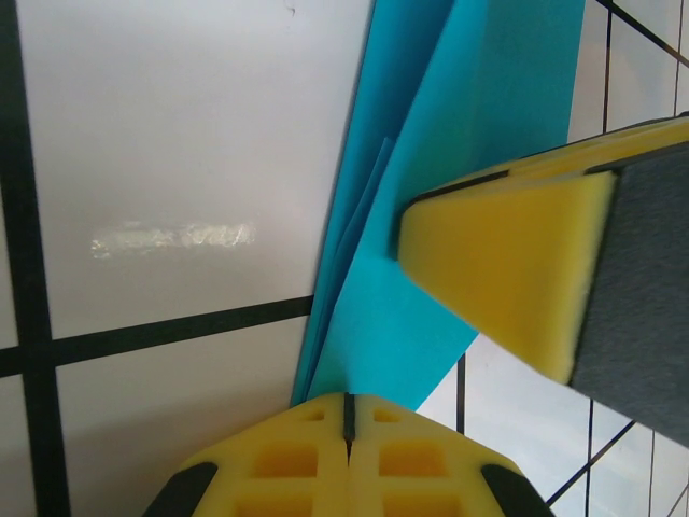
Operator check: the paper near <431, 162> left or right of TCP? -> right
How far does the TCP still need to travel forward to reach the level of the paper near <431, 162> (centimeters)? Digits only. -> 3.8
